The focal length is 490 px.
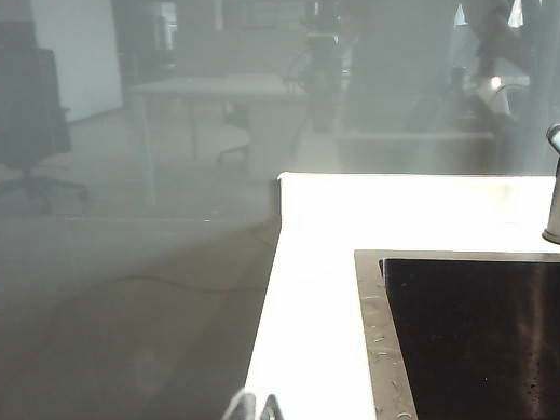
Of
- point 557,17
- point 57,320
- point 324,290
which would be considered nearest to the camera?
point 324,290

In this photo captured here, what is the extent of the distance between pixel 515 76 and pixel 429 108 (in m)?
0.106

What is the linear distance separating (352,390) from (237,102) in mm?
411

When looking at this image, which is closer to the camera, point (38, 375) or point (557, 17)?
point (557, 17)

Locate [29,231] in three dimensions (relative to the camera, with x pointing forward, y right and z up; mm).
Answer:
(696, -343, -30)

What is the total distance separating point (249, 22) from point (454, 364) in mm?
456

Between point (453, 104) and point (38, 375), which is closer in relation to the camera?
point (453, 104)

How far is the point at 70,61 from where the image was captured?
620mm

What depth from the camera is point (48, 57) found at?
24.43 inches

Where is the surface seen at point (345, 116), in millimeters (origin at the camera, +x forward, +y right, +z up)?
(612, 83, 118)

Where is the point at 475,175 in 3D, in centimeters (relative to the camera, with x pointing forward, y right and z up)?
(62.0, 25.2, 4.5)

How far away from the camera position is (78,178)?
0.667m

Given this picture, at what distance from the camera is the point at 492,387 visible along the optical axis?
20.73 inches

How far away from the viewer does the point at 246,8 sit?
584 mm

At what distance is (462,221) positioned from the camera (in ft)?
2.025

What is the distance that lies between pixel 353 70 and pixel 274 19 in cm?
11.1

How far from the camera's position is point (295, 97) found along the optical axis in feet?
2.003

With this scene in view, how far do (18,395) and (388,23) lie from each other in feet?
2.516

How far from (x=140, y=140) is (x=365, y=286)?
1.200ft

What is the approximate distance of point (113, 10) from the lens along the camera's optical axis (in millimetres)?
598

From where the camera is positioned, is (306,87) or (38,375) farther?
(38,375)

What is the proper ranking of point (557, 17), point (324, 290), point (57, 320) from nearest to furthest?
point (324, 290) < point (557, 17) < point (57, 320)

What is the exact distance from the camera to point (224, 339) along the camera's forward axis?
727 millimetres
